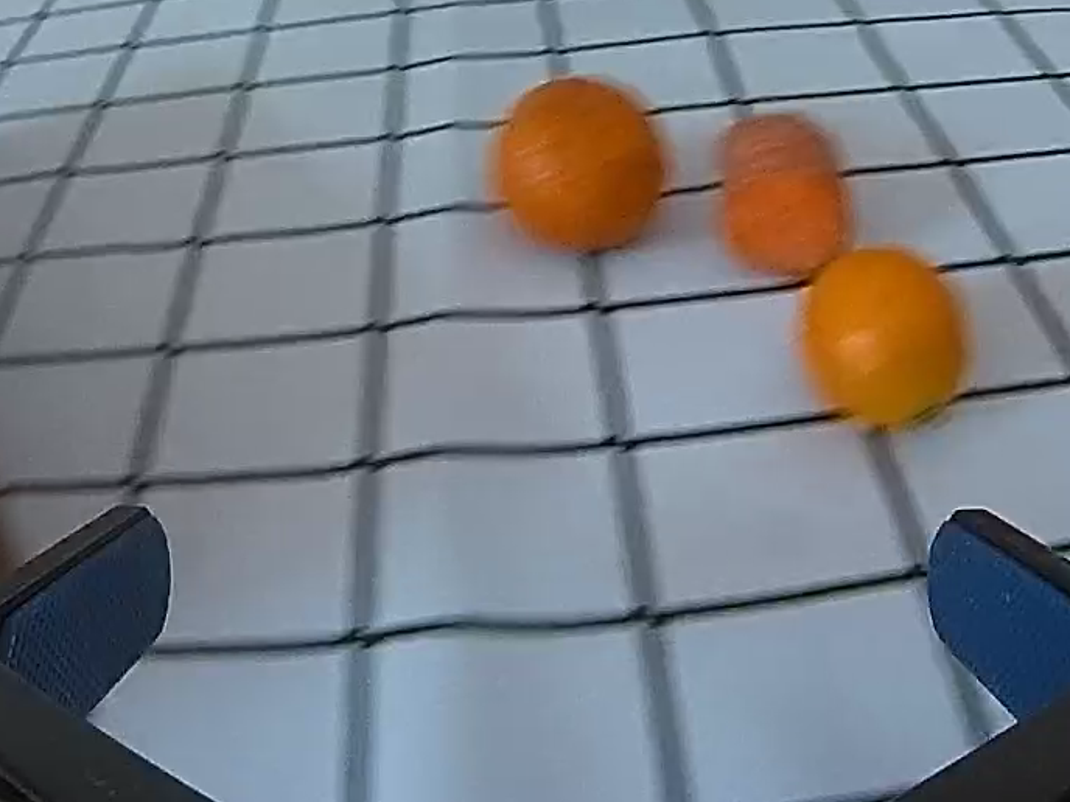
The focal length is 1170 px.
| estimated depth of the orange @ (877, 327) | 19.4 cm |
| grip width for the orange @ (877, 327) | 2.9 cm |
